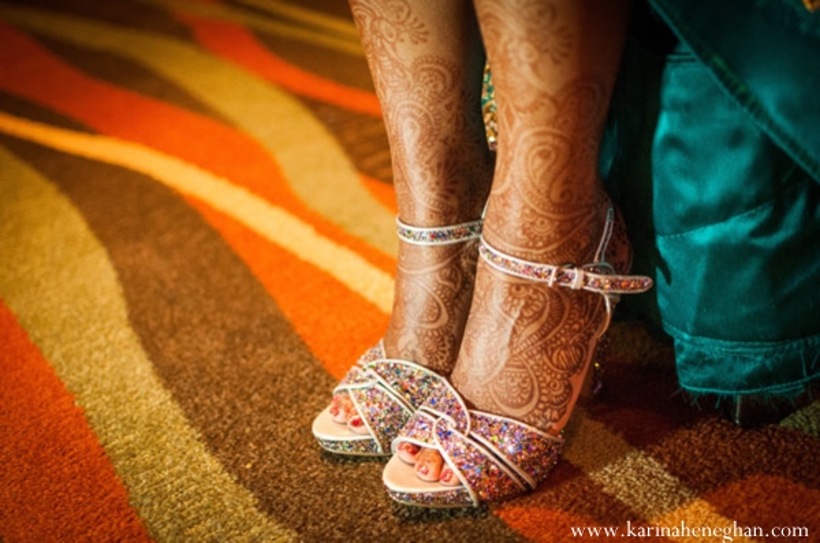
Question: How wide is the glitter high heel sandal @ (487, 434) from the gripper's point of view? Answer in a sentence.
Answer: Measured across, the glitter high heel sandal @ (487, 434) comes to 9 centimetres.

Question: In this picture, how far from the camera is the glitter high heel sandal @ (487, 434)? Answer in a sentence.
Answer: The camera is separated from the glitter high heel sandal @ (487, 434) by 73 centimetres.

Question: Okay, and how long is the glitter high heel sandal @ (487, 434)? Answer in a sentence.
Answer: The longest visible dimension of the glitter high heel sandal @ (487, 434) is 22 centimetres.

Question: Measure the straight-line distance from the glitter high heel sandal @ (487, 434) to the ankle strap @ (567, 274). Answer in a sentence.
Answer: The real-world distance between the glitter high heel sandal @ (487, 434) and the ankle strap @ (567, 274) is approximately 12 centimetres.

